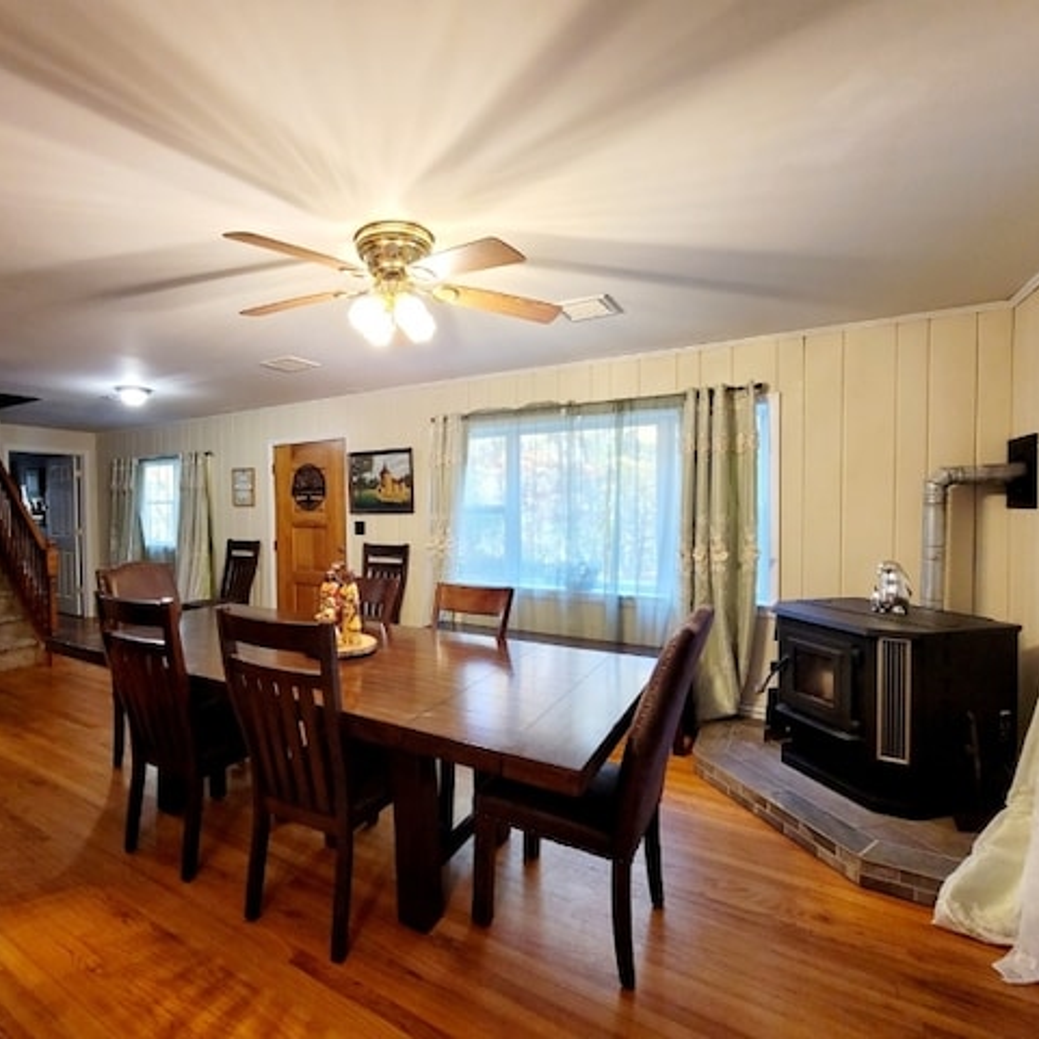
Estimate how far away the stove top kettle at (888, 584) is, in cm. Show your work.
Endpoints: (890, 560), (890, 613)
Physical span ≈ 23.0 cm
Apparent span = 613 − 560 = 53 px
Focal length ≈ 600 px
Distance from the camera = focal length × physical span / apparent span = 600 × 23.0 / 53 = 260.4 cm
